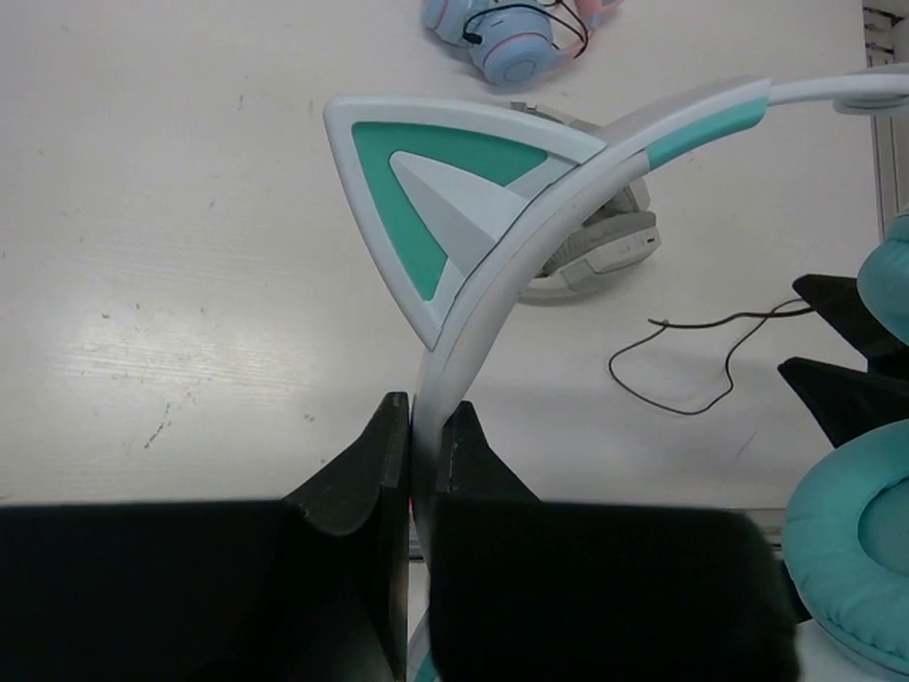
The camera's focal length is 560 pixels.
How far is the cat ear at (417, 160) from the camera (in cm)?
11.0
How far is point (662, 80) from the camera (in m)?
0.658
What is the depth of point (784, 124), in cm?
70.5
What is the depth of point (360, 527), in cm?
6.0
